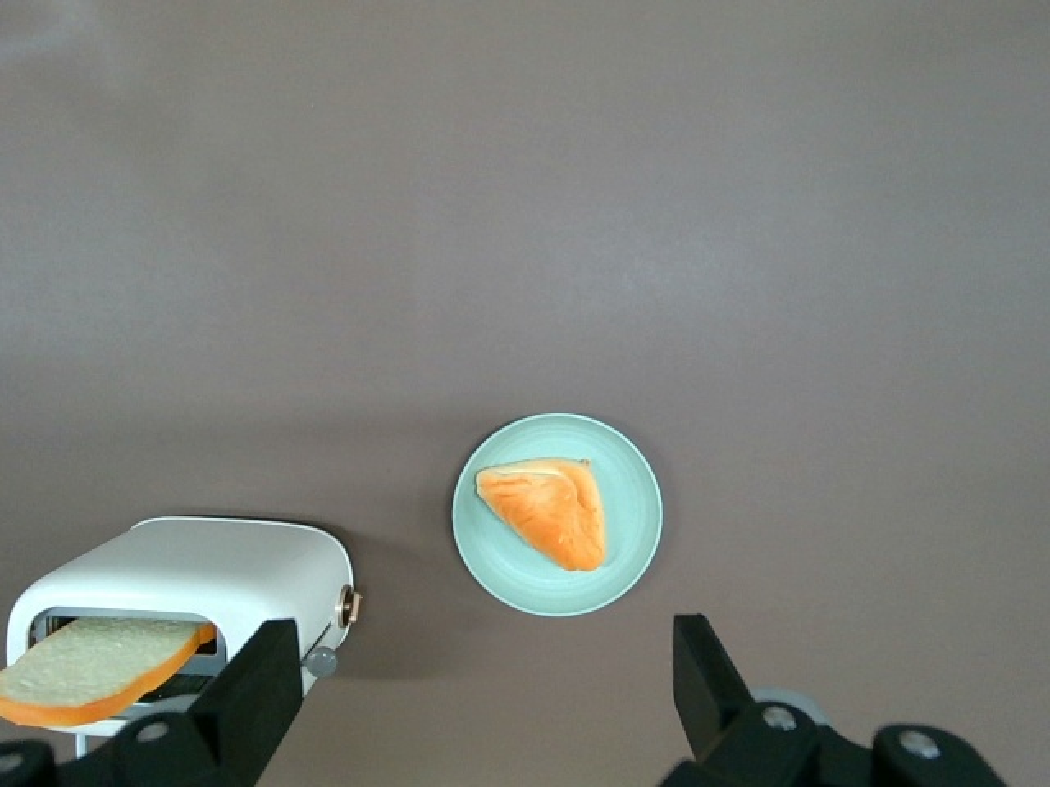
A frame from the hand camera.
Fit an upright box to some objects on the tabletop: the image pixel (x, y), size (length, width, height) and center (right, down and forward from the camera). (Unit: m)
1. light green plate: [517, 576], [0.198, 0.196, 0.016], [0.032, 0.119, 0.619] m

